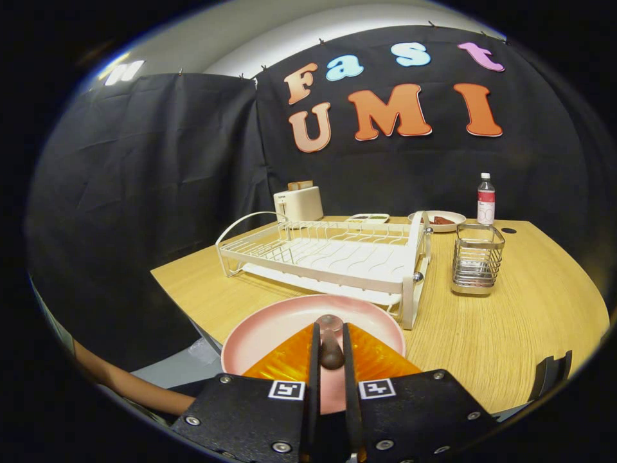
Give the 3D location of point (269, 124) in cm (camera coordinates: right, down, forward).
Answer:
(-25.1, -74.5, 111.4)

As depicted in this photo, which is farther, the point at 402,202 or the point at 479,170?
the point at 402,202

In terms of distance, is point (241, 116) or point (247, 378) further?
point (241, 116)

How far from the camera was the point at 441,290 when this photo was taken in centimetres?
25.3

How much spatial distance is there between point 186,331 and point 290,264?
119.9cm

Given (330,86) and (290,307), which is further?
(330,86)

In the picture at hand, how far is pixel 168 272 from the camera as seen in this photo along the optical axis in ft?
1.706

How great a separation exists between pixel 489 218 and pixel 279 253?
630 millimetres

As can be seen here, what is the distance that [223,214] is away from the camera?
1.081m

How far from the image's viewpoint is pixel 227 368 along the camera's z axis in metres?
0.149

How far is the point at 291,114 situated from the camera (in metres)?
1.018

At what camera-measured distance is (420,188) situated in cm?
75.1

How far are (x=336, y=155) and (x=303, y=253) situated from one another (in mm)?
670

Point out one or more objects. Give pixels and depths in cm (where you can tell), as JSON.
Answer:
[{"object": "white toaster", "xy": [298, 202], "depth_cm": 73.9}, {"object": "wire basket", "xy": [477, 257]}, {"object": "pink plate", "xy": [290, 321], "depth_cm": 24.4}, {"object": "forearm", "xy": [129, 386]}, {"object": "spoon", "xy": [331, 344]}, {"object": "bottle", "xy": [486, 200], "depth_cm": 45.7}]

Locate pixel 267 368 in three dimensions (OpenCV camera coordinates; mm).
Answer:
(-22, 77, 82)

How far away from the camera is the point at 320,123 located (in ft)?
3.060

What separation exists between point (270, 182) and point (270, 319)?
3.645 ft

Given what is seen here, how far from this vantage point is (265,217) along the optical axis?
124.0 centimetres
